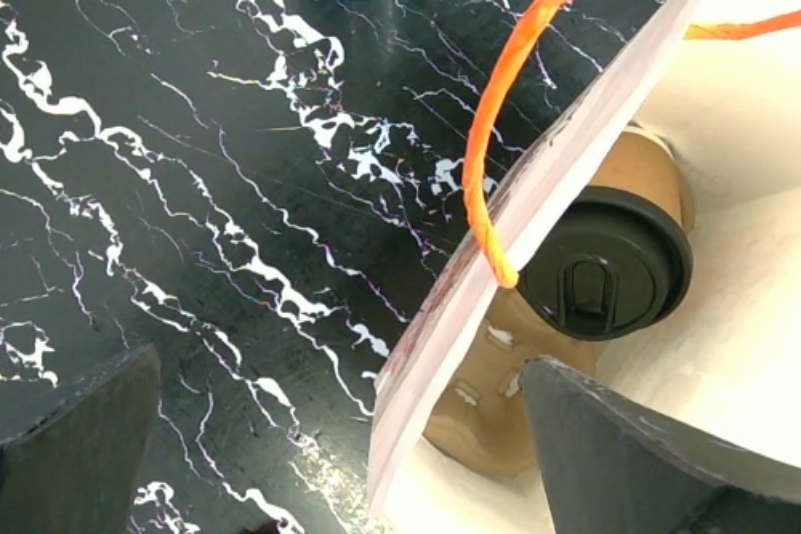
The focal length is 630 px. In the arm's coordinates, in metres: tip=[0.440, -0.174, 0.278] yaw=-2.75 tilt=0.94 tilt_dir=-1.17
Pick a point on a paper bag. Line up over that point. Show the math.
Paper bag: at (763, 137)
Spot straight below the gripper: (356, 344)
Error right in the image ≈ 0.192 m
Error up in the image ≈ 0.101 m
Image right, in the arm's axes = (cos(yaw), sin(yaw)) = (cos(-2.75), sin(-2.75)) = (-0.924, -0.382)
Image up, in the arm's axes = (-sin(yaw), cos(yaw)) = (0.382, -0.924)
Move = error right × image right + error up × image up = 0.192 × (-0.924, -0.382) + 0.101 × (0.382, -0.924) = (-0.139, -0.167) m
Goal = tip + move = (0.440, -0.174) + (-0.139, -0.167) = (0.301, -0.341) m
Distance to move = √((-0.139)² + (-0.167)²) = 0.217 m
Lined up to begin with (within 0.02 m)? 0.217 ≥ 0.02, so no
